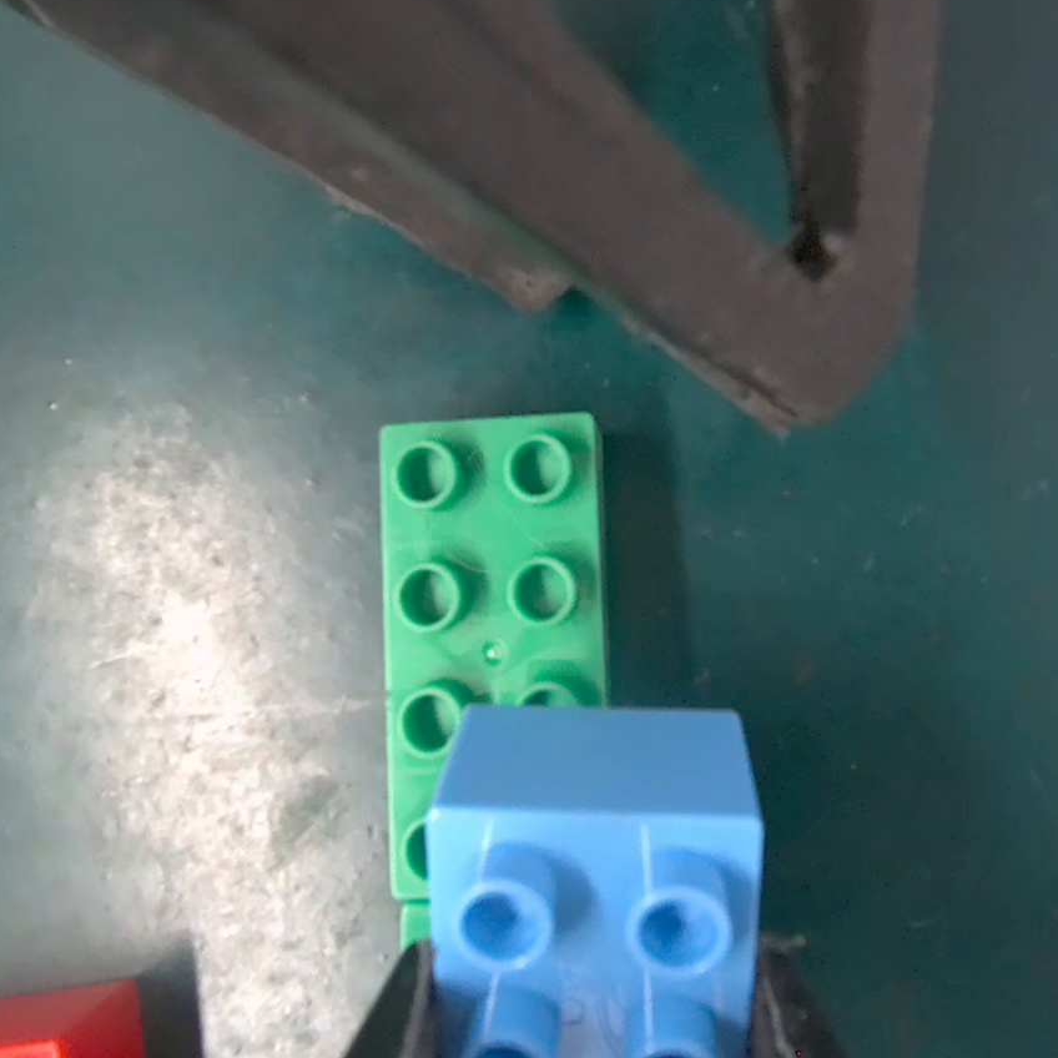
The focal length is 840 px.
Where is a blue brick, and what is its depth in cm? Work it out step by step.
Location: (596, 814)
Edge pixels: (438, 992), (750, 992)
Span in the image = 750 − 438 = 312 px
True span ≈ 2.9 cm
Depth = focal length × true span / span in the image = 840 × 2.9 / 312 = 7.8 cm
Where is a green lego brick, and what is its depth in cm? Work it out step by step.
Location: (497, 631)
Edge pixels: (386, 659), (606, 654)
Span in the image = √((606 − 386)² + (659 − 654)²) = 220 px
True span ≈ 3.2 cm
Depth = focal length × true span / span in the image = 840 × 3.2 / 220 = 12.2 cm
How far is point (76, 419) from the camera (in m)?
0.153
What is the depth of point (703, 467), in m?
0.145
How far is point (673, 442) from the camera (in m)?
0.146
